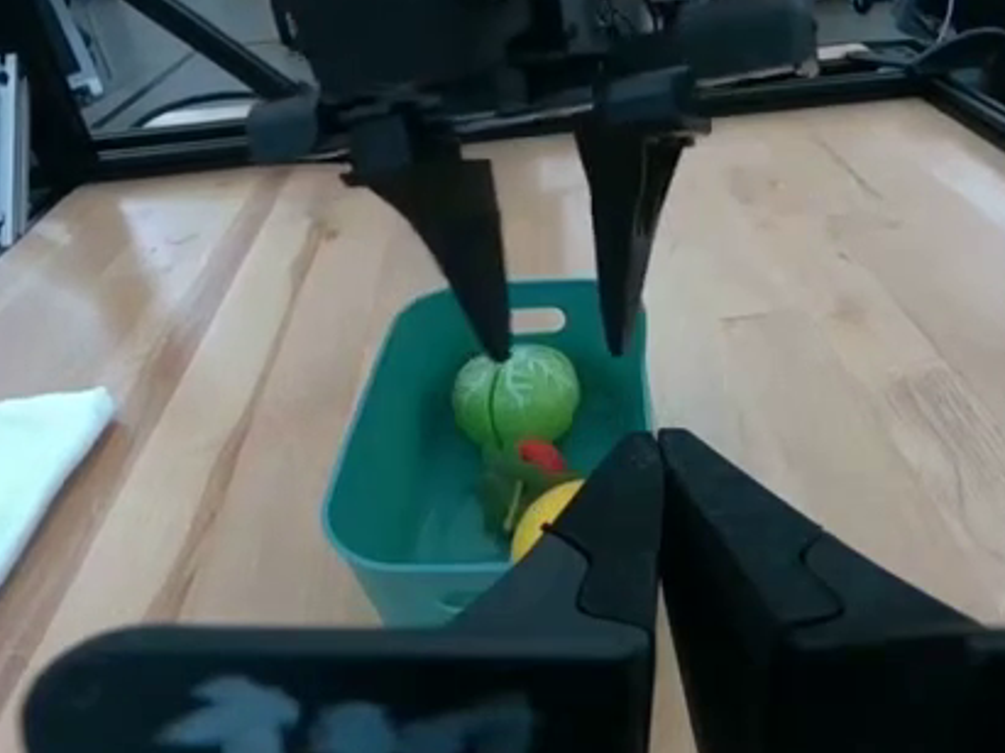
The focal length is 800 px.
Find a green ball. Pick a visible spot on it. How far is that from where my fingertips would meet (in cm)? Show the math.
Where the fingertips would meet: at (652, 461), depth ≈ 10.9 cm
Green ball: at (514, 397), depth ≈ 31.4 cm
Ahead = object depth - fingertip depth = 31.4 - 10.9 = 20.5 cm
Right of the fingertips ≈ -3.4 cm
Down from the fingertips ≈ 1.0 cm
Straight-line distance = √(ahead² + right² + down²) = √(20.5² + (-3.4)² + 1.0²) = 20.8 cm
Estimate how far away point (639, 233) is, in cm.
25.0
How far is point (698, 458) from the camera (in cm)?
9.3
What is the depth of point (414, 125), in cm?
25.0
